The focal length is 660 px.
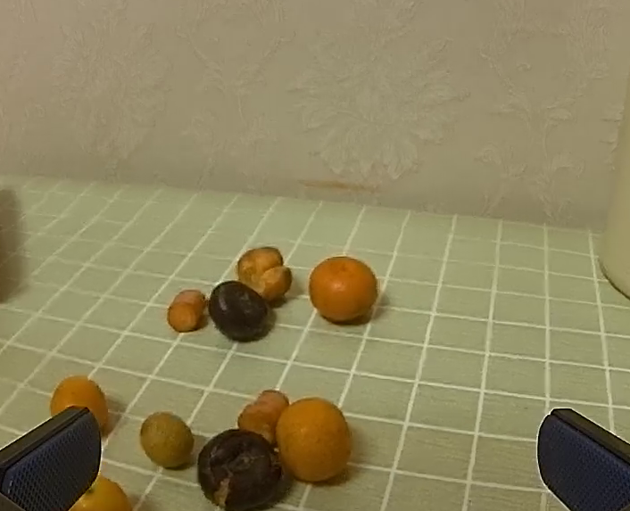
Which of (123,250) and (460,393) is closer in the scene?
(460,393)

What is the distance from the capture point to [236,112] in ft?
1.952

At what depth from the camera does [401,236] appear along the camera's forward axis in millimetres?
529

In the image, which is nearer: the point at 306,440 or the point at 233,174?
the point at 306,440

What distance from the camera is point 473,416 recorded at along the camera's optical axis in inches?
13.99

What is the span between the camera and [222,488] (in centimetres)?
29.5

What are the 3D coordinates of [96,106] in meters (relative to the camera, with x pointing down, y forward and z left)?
(-0.148, 0.631, 0.217)

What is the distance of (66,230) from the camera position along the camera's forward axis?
1.828 ft

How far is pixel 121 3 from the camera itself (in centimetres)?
57.1

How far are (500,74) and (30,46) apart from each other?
45.7 centimetres

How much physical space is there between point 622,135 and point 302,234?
0.847ft

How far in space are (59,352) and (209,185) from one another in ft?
0.886

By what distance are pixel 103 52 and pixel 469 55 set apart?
1.114ft

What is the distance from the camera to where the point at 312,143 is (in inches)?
23.20

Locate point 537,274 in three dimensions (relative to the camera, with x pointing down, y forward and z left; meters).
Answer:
(0.014, 0.475, -0.164)

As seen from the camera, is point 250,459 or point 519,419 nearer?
point 250,459

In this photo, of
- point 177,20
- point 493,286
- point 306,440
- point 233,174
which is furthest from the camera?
point 233,174

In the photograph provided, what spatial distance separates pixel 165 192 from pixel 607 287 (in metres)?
0.395

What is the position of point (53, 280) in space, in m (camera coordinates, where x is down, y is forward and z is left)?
(0.019, 0.489, 0.201)

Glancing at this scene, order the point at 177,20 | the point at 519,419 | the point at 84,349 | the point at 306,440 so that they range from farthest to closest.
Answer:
the point at 177,20 > the point at 84,349 > the point at 519,419 > the point at 306,440

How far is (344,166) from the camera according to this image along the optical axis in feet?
1.938

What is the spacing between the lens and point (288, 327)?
1.421ft

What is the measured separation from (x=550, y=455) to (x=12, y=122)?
2.243ft
